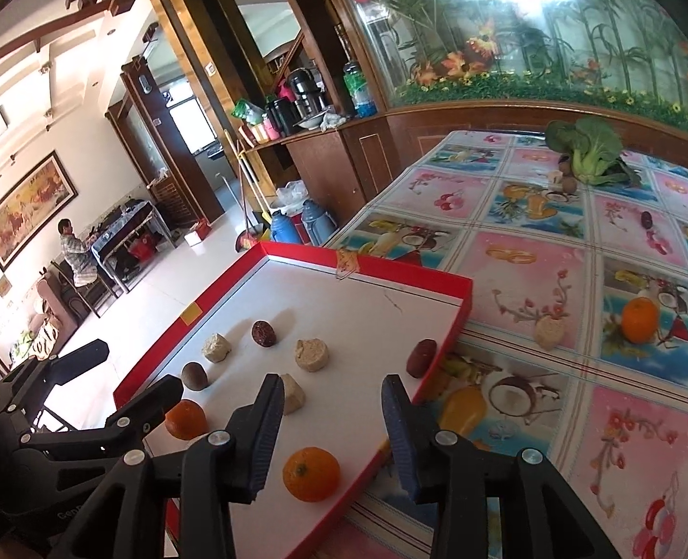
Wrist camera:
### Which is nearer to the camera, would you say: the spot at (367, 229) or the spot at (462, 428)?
spot at (462, 428)

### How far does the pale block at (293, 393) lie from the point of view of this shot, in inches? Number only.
7.0

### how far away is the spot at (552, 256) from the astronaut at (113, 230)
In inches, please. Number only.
not found

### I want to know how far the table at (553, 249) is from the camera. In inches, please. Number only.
9.2

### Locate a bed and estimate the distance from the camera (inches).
no bed visible

